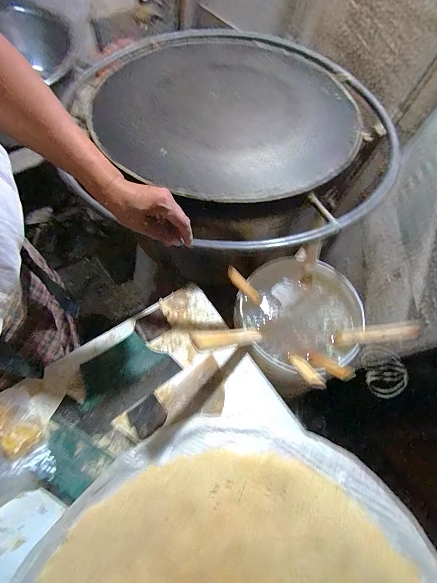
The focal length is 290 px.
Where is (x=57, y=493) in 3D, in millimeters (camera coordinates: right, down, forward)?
(-271, 340, 481)

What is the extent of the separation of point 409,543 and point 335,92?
949 mm

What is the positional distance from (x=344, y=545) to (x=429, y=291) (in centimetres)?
52.0

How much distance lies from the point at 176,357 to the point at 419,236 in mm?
658

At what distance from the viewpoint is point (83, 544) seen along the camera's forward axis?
42.3 centimetres

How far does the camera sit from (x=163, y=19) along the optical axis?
48.10 inches

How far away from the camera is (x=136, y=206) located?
0.381 metres

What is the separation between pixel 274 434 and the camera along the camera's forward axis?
1.692 feet

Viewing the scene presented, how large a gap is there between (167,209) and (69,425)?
0.434 meters

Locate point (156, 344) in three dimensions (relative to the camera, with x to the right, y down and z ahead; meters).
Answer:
(-0.130, 0.112, 0.603)

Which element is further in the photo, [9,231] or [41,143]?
[41,143]

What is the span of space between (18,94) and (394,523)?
0.806 metres

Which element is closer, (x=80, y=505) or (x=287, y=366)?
(x=80, y=505)

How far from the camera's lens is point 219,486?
46.3 cm

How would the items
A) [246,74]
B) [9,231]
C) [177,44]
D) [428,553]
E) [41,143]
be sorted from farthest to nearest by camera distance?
[177,44]
[246,74]
[428,553]
[41,143]
[9,231]

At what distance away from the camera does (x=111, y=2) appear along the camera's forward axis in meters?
1.232

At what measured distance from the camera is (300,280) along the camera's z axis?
2.384 ft

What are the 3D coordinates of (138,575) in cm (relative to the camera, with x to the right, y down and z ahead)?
(-11.3, 39.9, 40.2)

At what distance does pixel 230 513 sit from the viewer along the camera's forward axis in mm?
446

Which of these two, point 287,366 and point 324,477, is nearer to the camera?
point 324,477

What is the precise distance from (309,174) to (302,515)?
0.605m

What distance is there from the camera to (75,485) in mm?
481

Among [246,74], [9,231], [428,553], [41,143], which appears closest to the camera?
[9,231]
